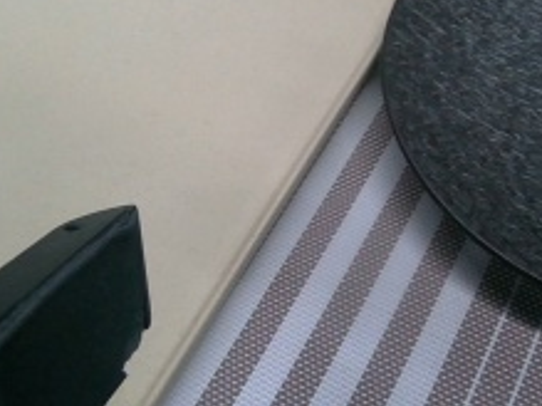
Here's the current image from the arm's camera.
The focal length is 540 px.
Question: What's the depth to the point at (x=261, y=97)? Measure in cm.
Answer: It's 24.1 centimeters away.

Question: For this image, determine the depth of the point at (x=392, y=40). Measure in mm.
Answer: That's 216 millimeters.

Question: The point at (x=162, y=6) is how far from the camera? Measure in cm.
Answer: 27.7 centimeters.

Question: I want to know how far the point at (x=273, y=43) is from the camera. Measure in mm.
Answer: About 254 millimeters from the camera.

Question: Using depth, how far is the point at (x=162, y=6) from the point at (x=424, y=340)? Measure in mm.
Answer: Straight line: 204 millimeters.

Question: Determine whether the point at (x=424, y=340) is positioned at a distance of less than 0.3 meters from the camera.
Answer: yes

